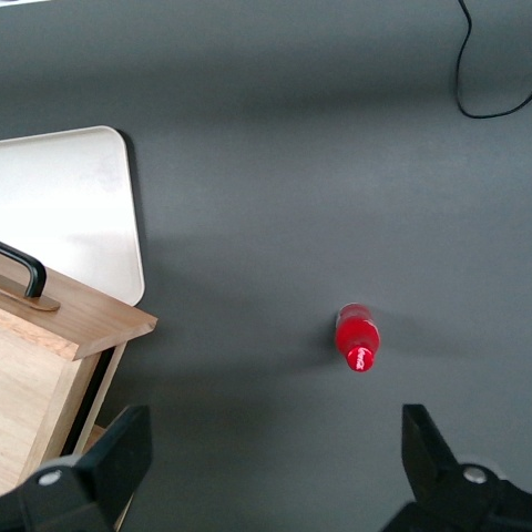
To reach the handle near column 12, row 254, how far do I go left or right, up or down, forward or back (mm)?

244 mm left, 35 mm up and 223 mm forward

